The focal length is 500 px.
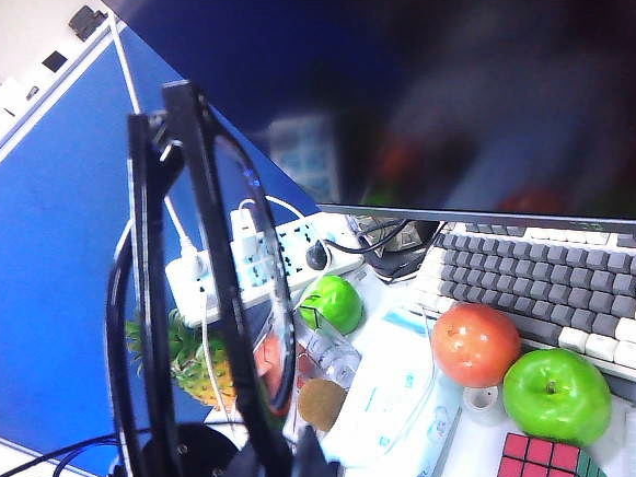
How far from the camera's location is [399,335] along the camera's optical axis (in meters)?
0.56

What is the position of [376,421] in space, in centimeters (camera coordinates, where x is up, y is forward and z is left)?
(-18.8, 51.3, -6.0)

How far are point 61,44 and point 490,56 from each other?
664.8 centimetres

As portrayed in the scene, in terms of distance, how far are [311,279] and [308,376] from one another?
142 millimetres

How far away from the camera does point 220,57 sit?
374 millimetres

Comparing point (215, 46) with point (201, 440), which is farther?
point (215, 46)

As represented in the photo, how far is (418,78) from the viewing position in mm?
271

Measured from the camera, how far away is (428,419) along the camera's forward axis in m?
0.47

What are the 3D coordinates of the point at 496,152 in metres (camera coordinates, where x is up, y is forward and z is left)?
(0.052, 0.299, -0.108)

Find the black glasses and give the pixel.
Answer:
(147,303)

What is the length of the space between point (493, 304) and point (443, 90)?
29.4cm

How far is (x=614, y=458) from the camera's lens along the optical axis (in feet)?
1.27

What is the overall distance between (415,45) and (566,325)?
1.001 ft

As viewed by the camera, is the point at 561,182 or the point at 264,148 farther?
the point at 264,148

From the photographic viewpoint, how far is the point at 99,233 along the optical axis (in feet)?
2.17

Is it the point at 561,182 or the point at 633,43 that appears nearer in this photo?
the point at 633,43

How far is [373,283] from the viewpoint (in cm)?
70.6

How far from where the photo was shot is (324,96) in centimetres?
34.2
